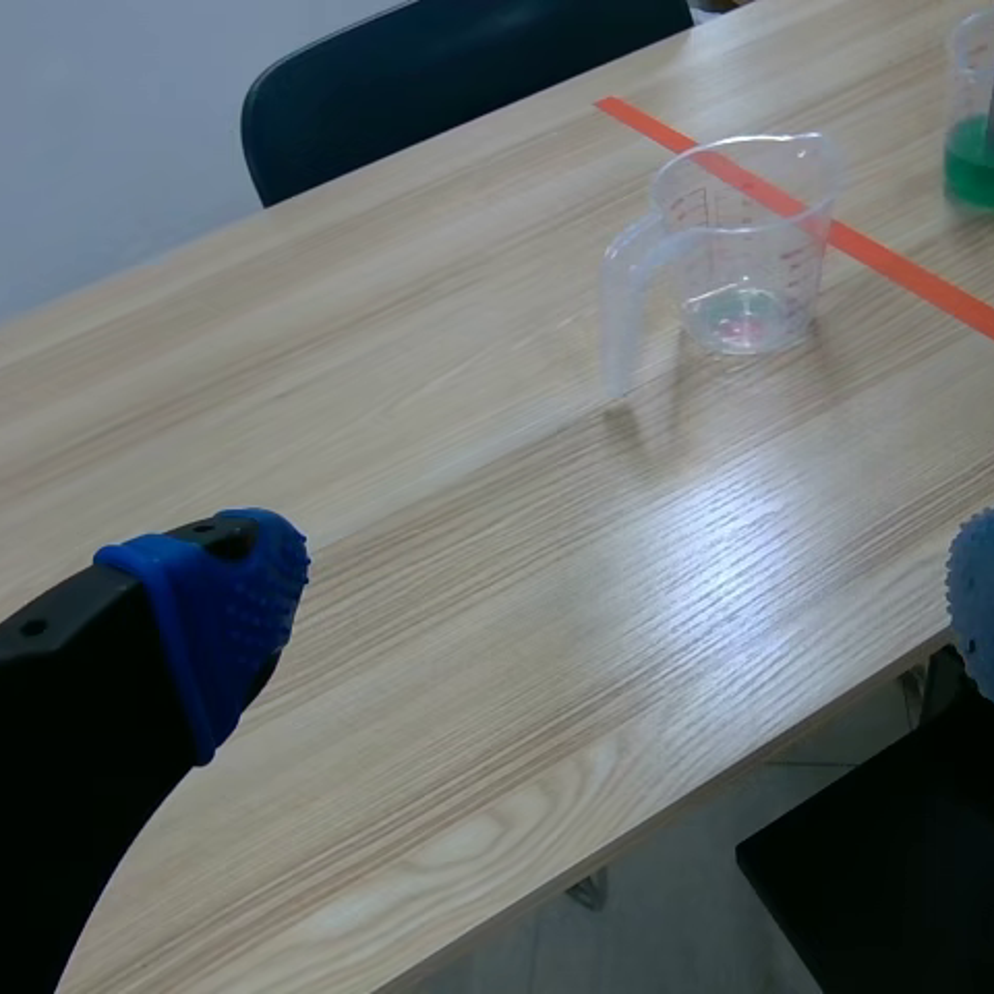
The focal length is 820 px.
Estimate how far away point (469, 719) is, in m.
0.332
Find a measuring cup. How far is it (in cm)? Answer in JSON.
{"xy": [744, 264], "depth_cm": 39.2}
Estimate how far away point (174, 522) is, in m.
0.441
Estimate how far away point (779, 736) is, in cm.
30.5
